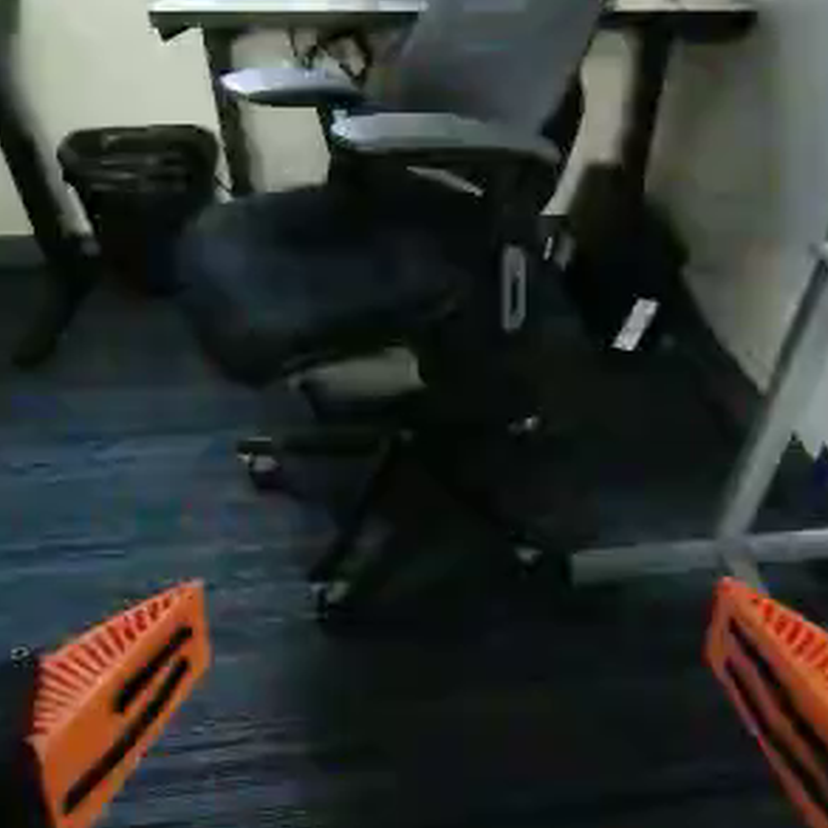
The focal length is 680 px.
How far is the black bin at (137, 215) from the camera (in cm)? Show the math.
Actual span ≈ 41.3 cm
Endpoints: (137, 128), (137, 286)
Span in pixels = 286 − 128 = 158 px
Depth = focal length × actual span ÷ span in pixels = 680 × 41.3 ÷ 158 = 177.7 cm
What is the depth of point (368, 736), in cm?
100.1
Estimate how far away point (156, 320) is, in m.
1.843
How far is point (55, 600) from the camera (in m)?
1.171
